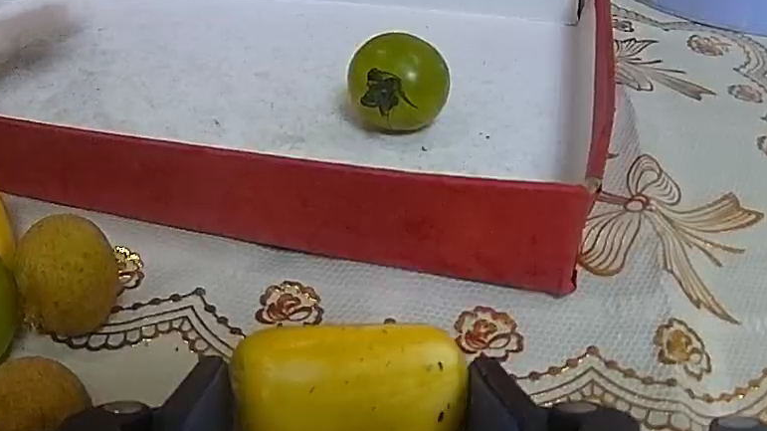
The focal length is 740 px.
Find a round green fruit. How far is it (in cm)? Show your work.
Position in the image: (400, 79)
Edges: (347, 82), (450, 82)
Apparent span = 450 - 347 = 103 px
True span ≈ 3.5 cm
Distance = focal length · true span / apparent span = 740 · 3.5 / 103 = 25.1 cm
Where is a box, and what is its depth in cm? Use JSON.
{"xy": [179, 84], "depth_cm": 29.5}
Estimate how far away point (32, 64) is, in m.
0.316
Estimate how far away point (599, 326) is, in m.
0.187
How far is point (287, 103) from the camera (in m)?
0.282
